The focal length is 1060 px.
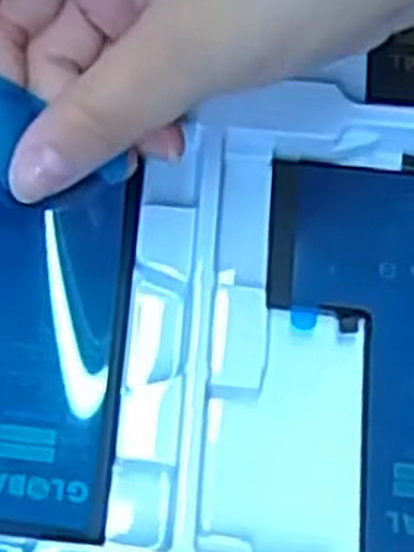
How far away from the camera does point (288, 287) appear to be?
288mm

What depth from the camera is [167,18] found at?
23.8 centimetres

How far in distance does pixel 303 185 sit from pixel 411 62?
51mm

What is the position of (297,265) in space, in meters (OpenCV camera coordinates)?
(0.024, -0.003, 0.289)

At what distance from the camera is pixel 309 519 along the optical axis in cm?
26.7

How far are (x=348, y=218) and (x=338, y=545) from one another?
0.290 feet

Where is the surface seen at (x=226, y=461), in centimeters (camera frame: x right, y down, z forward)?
(0.5, 4.8, 27.4)

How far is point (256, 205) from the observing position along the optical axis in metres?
0.297

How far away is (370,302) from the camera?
0.941ft

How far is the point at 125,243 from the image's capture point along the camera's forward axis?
0.274 meters

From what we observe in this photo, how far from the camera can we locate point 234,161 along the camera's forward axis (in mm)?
299

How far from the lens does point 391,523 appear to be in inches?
10.36

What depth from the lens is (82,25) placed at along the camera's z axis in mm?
278

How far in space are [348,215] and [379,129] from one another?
0.026 m

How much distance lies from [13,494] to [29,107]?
98 millimetres

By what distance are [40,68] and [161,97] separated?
47mm

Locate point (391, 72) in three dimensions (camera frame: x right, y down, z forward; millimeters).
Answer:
(53, -59, 315)
